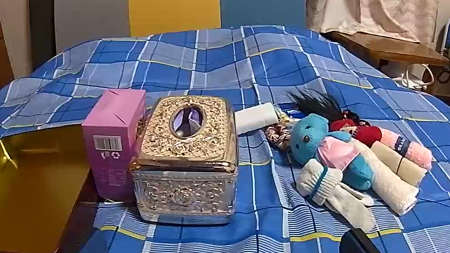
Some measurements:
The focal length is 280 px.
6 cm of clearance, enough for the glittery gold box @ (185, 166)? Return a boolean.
false
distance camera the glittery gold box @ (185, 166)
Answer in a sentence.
From the lens, the glittery gold box @ (185, 166) is about 28.9 cm away.
